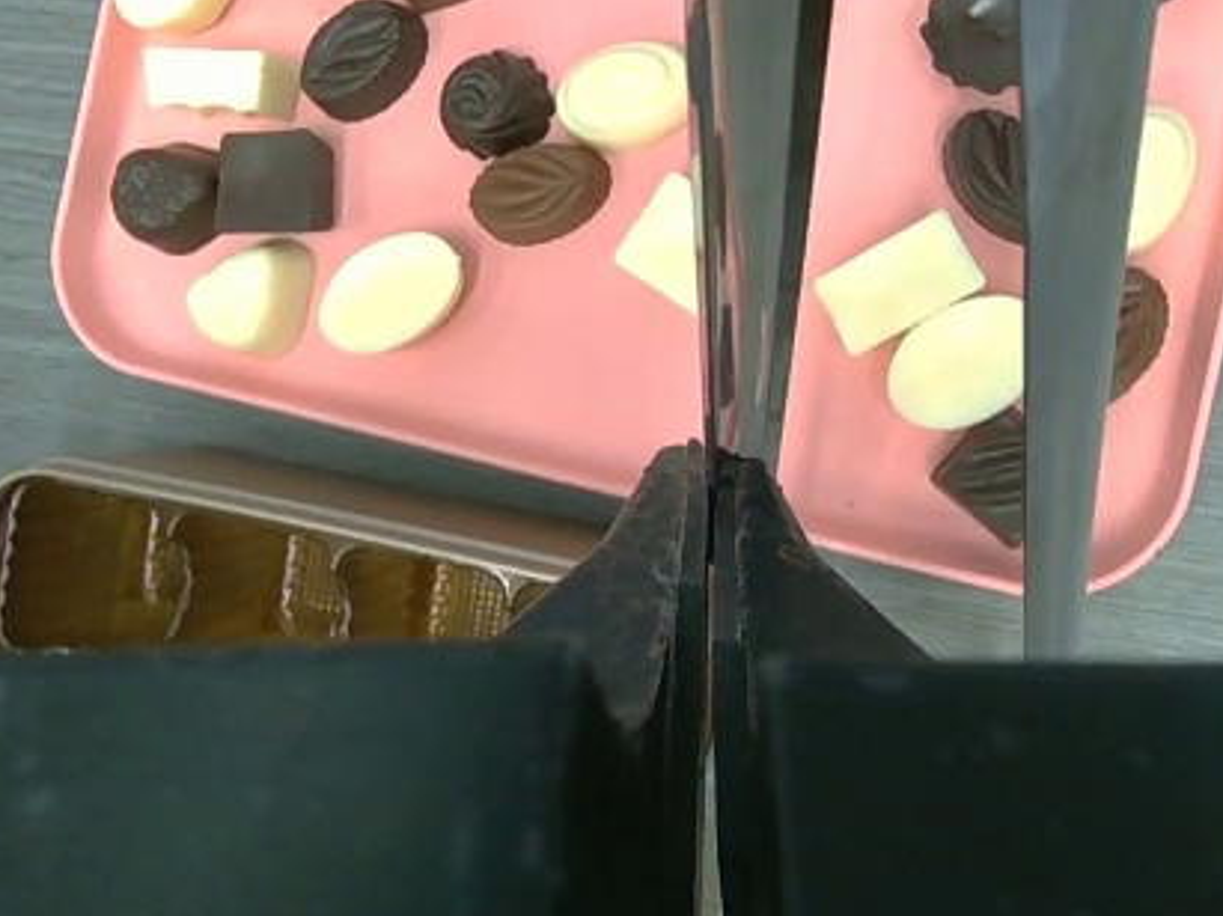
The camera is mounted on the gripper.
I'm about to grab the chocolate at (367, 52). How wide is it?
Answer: 1.3 inches
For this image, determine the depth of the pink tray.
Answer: The pink tray sits about 11.9 inches away.
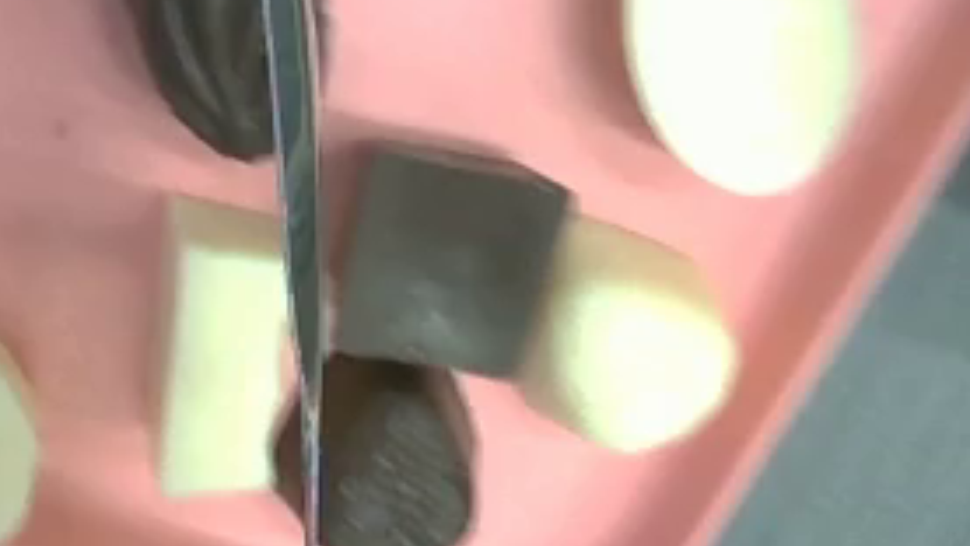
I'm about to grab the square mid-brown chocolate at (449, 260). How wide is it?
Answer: 1.0 inches
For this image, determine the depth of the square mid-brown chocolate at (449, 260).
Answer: The square mid-brown chocolate at (449, 260) sits about 6.8 inches away.
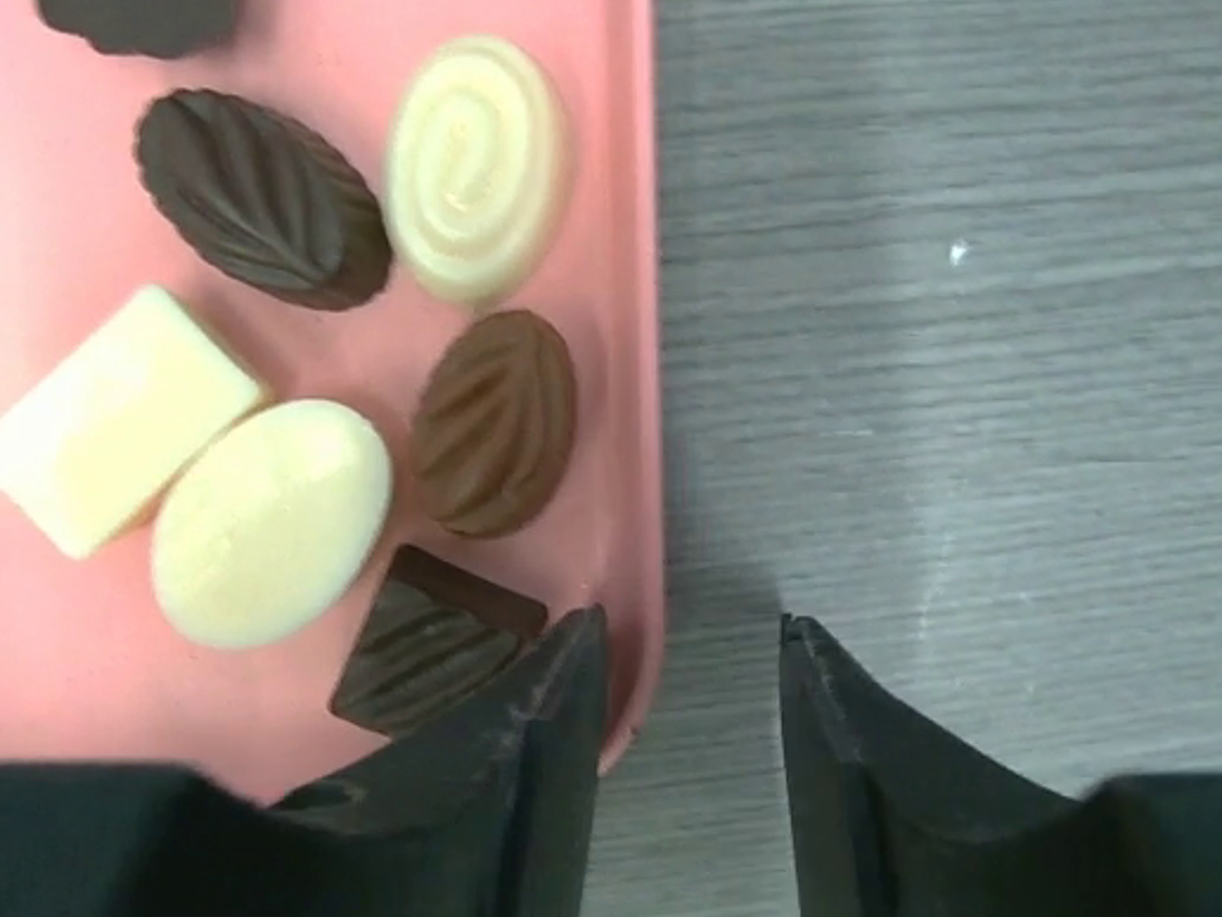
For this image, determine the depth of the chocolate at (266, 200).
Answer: The chocolate at (266, 200) sits about 5.1 inches away.
